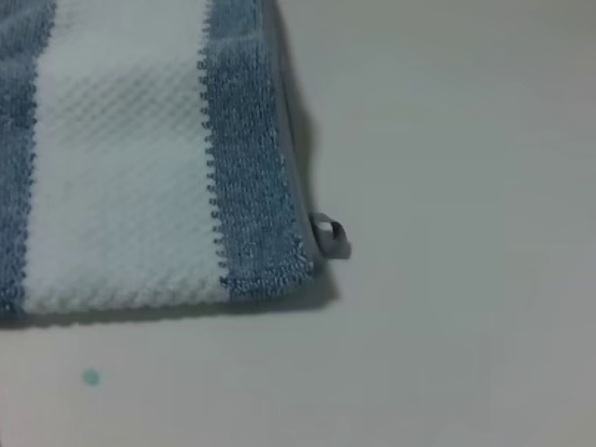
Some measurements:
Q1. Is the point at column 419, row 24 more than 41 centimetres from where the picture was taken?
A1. Yes.

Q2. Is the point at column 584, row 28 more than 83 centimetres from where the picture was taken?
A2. No.

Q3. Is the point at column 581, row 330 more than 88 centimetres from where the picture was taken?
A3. No.

